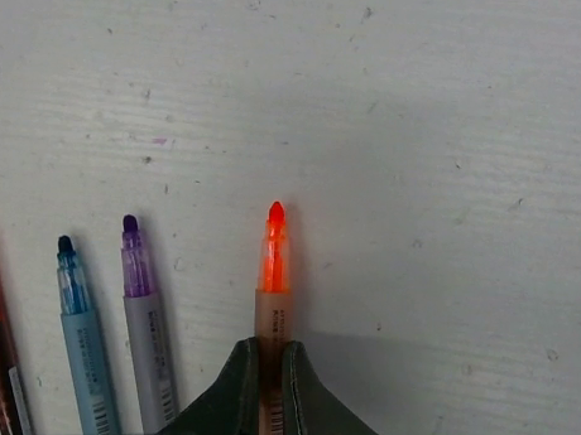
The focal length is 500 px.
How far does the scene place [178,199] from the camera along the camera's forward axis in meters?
0.157

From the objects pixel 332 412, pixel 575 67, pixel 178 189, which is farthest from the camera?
pixel 178 189

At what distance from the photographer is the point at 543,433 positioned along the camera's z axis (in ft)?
0.474

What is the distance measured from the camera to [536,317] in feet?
0.467

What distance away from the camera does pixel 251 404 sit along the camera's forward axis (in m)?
0.093

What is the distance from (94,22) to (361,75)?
8.4 centimetres

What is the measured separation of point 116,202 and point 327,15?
8.6 centimetres

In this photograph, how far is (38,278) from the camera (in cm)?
16.8

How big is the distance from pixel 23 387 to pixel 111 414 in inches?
1.51

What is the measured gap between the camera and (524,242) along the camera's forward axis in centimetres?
14.1

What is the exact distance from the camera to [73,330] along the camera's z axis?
0.158 metres

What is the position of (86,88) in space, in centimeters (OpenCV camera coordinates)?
(-6.5, -4.1, 15.8)

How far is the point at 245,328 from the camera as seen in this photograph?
0.515 ft

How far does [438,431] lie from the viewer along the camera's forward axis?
0.150 m

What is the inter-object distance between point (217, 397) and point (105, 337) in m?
0.087

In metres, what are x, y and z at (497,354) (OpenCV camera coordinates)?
(0.061, 0.041, 0.145)

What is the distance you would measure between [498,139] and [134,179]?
0.109 meters

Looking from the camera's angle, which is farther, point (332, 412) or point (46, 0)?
point (46, 0)

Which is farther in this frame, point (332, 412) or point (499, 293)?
point (499, 293)

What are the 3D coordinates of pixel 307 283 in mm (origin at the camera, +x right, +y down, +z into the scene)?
(5, 20, 152)

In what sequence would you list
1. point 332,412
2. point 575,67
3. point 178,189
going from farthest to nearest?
point 178,189, point 575,67, point 332,412

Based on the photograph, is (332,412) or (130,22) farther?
(130,22)

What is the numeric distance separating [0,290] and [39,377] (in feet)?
0.112
